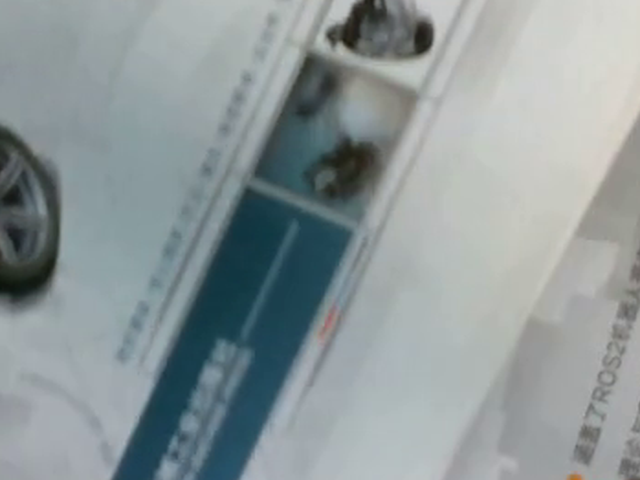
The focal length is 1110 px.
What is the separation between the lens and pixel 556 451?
0.219 meters

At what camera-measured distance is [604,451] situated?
0.216 metres

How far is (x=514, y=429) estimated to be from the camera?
8.75 inches

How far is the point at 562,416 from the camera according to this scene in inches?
8.69

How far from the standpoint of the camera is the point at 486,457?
0.728ft

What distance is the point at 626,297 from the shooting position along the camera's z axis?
22.6 centimetres
